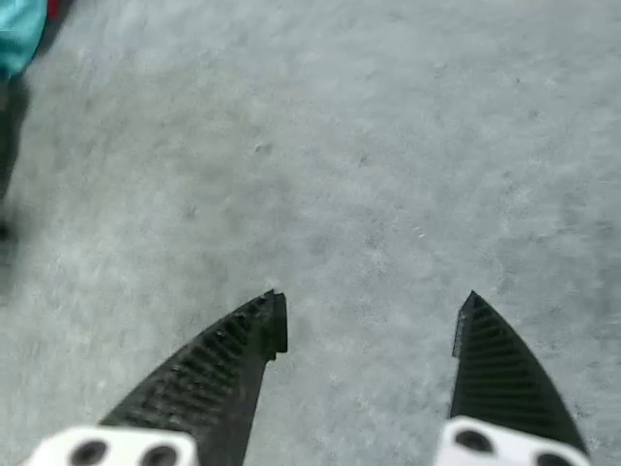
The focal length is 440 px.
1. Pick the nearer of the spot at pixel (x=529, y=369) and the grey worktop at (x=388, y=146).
spot at pixel (x=529, y=369)
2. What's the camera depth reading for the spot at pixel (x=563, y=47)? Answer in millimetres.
281
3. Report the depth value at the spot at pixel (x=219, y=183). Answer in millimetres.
318
